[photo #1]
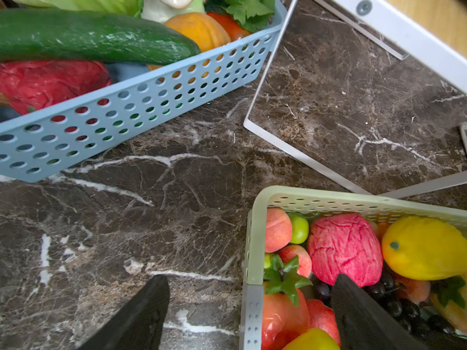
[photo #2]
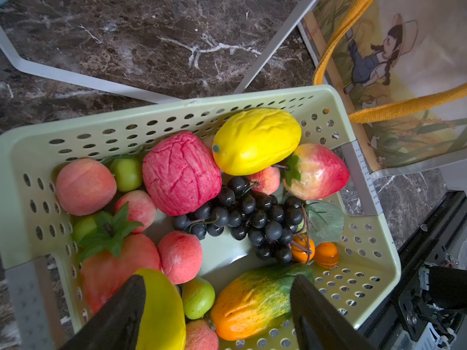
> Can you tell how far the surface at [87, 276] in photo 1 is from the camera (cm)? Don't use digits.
Nineteen centimetres.
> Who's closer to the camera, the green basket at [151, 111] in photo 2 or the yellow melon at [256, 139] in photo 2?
The green basket.
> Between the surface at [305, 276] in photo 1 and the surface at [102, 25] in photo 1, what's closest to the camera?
The surface at [102, 25] in photo 1.
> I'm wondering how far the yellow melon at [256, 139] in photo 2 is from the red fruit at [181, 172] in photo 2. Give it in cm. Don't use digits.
Six centimetres.
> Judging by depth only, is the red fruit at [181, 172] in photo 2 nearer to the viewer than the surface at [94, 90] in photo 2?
Yep.
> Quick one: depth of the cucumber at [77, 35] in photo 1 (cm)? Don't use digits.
Fourteen centimetres.
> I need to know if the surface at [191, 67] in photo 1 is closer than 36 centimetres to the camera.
Yep.
